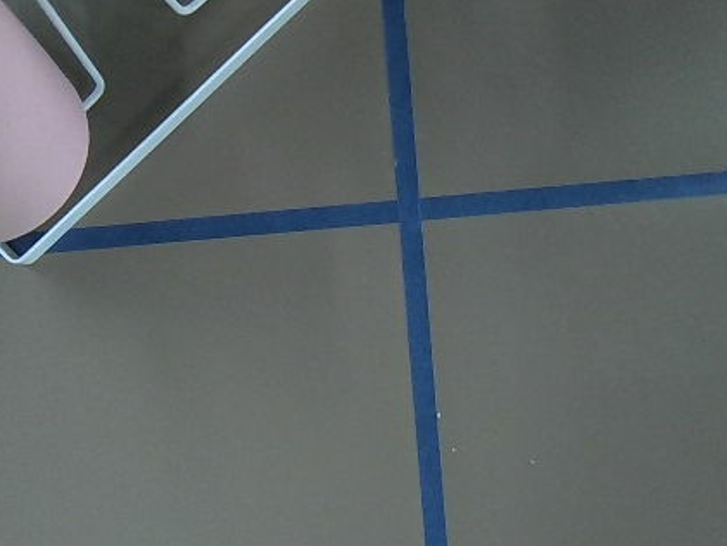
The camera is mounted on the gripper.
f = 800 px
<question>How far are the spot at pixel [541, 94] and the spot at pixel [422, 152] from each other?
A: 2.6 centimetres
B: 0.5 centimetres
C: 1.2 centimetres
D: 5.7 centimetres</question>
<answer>D</answer>
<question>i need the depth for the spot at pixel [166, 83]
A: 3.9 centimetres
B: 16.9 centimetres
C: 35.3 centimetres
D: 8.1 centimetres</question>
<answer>C</answer>
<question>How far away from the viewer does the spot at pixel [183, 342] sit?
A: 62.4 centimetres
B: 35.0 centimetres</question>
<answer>B</answer>
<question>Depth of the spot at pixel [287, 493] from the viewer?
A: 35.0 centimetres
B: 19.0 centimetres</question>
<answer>A</answer>
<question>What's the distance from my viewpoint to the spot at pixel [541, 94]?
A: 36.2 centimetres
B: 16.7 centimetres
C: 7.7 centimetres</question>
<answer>A</answer>
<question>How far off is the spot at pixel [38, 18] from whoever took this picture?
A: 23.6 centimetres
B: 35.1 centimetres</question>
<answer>B</answer>
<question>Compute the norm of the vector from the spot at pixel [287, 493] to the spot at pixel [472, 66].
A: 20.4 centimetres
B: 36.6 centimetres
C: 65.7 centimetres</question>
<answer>A</answer>
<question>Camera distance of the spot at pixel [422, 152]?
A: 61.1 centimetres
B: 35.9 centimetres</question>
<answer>B</answer>
